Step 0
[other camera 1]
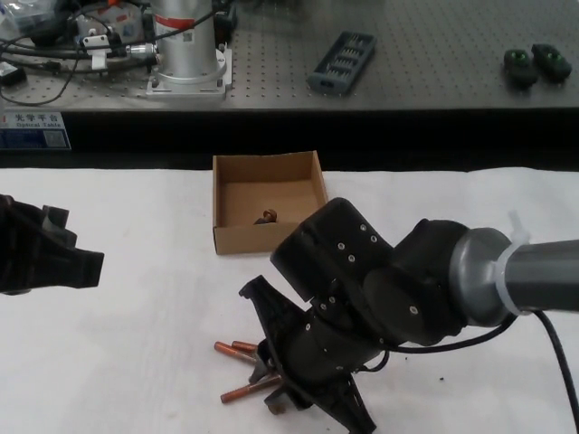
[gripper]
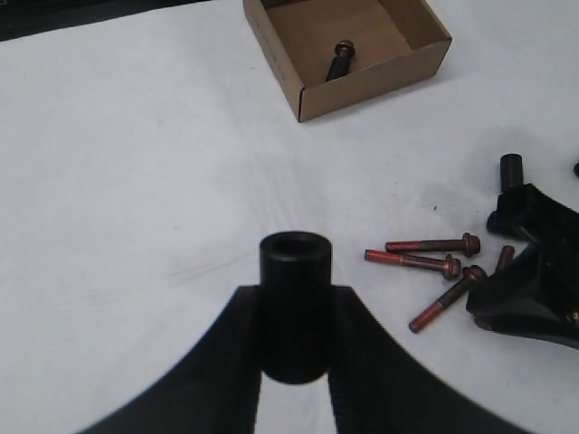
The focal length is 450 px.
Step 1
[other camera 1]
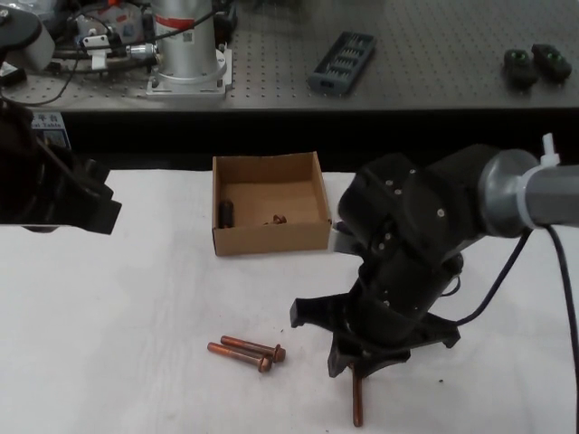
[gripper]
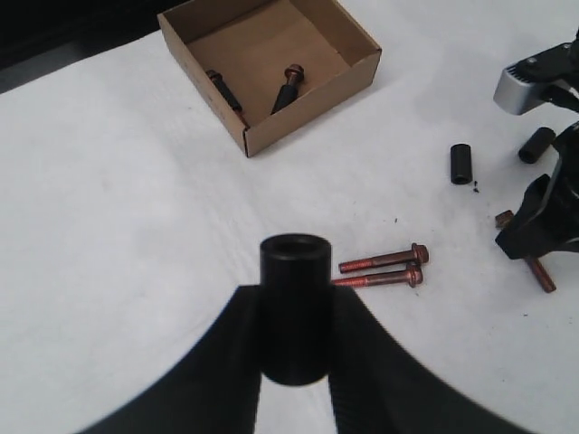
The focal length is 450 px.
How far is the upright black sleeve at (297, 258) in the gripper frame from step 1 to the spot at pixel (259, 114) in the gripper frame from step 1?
~33.0 cm

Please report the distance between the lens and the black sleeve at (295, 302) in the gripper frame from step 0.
~10.4 cm

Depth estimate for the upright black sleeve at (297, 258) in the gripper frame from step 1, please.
~10.2 cm

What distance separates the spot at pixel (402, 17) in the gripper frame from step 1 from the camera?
~46.6 cm

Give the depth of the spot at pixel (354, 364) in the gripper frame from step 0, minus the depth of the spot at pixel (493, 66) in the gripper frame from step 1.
-36.3 cm

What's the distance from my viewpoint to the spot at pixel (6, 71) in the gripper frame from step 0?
~42.3 cm

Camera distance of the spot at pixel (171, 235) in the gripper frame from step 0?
~36.0 cm

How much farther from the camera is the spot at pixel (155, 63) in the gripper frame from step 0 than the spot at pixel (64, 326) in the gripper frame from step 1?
8.9 cm

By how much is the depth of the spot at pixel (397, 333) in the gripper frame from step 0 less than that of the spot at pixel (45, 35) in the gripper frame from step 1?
13.0 cm

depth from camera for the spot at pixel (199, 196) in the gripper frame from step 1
~38.6 cm

